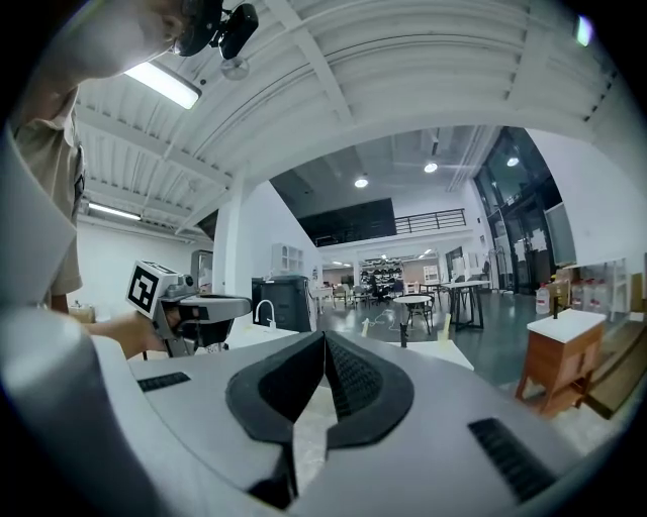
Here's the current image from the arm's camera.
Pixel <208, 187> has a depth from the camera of 6.9 feet.
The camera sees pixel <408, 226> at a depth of 21.2 feet.
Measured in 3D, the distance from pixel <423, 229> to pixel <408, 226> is 2.2 feet.
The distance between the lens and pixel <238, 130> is 4.2 feet.
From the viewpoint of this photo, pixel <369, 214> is 25.2 feet away.
